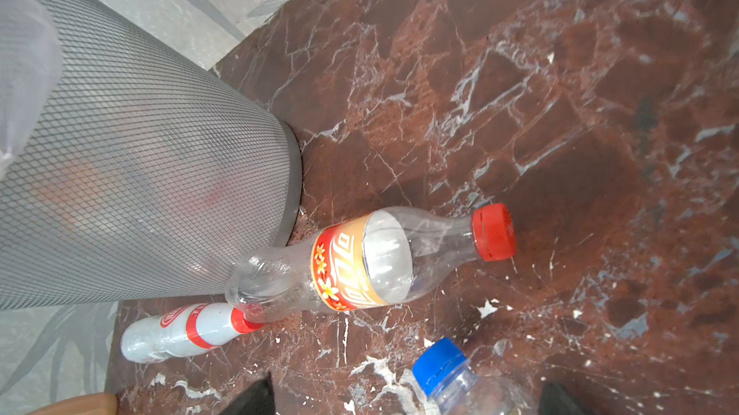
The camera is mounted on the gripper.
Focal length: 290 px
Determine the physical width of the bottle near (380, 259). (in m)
I'd estimate 0.055 metres.
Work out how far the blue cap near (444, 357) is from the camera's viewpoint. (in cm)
Approximately 16.1 centimetres.
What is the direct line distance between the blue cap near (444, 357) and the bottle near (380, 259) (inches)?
Roughly 2.5 inches.
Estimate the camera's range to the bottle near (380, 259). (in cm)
Looks like 17.5 centimetres.
